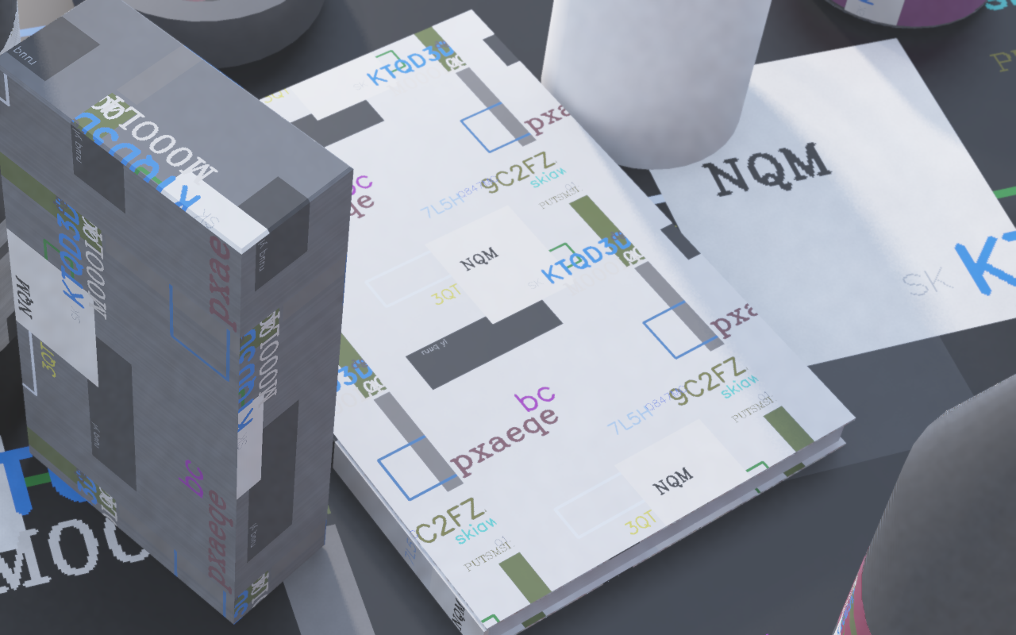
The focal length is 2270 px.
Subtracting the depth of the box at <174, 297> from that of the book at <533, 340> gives 0.158 metres.
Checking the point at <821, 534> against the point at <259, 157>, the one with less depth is the point at <259, 157>.
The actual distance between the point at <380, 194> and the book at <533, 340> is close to 0.078 metres.
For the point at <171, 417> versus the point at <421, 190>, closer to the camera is the point at <171, 417>.
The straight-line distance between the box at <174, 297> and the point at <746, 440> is 0.220 metres.
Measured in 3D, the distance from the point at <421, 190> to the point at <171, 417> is 0.178 metres.
